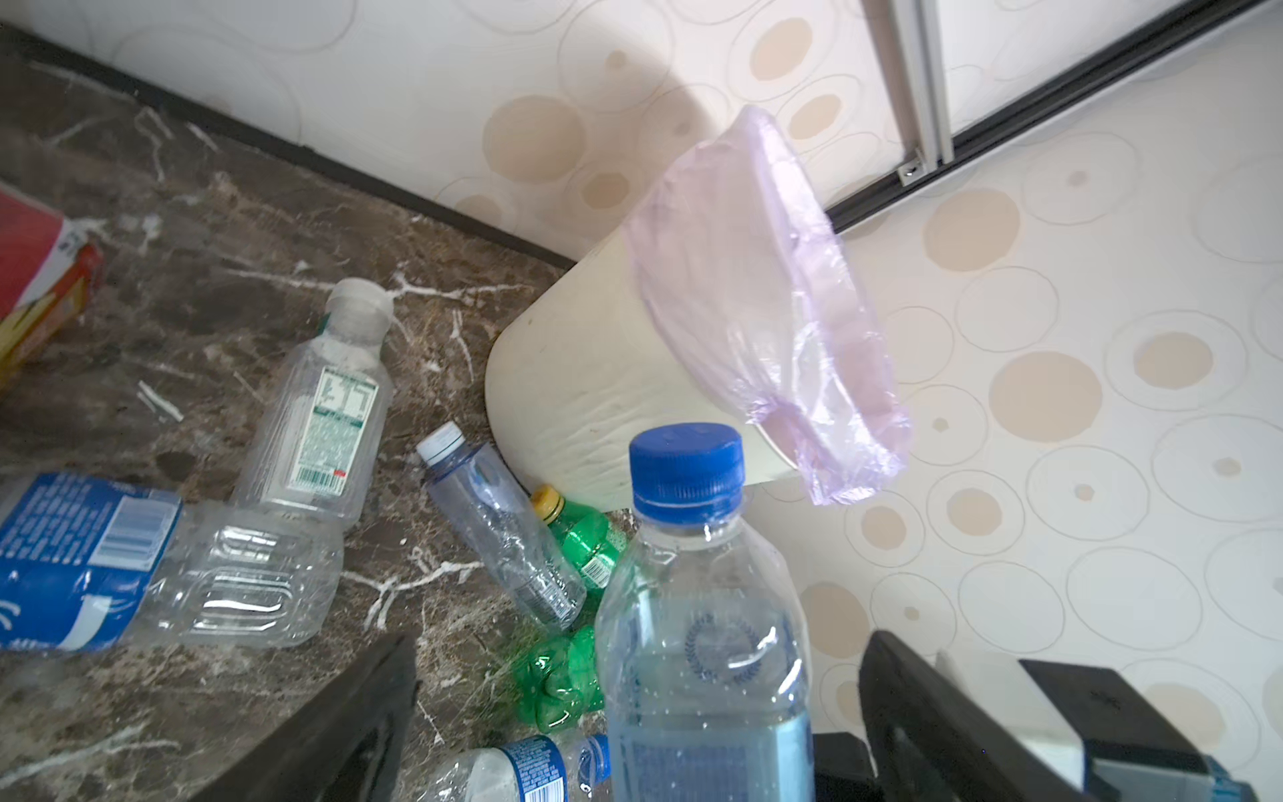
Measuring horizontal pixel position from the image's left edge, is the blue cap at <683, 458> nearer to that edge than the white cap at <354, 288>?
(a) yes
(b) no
b

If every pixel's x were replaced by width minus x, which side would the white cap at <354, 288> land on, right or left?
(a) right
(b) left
a

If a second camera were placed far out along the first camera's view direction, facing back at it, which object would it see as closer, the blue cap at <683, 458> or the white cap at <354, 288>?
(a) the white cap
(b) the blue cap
a

